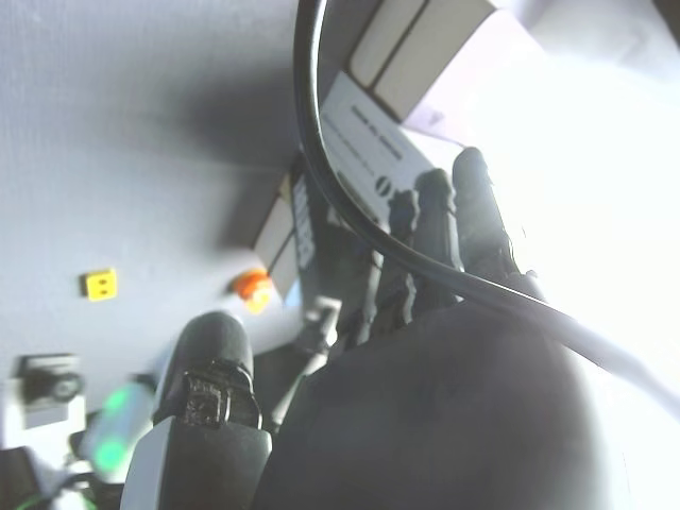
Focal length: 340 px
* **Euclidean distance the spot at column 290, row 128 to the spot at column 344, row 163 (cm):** 6
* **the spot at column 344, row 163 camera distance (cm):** 33
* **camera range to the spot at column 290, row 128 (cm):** 33
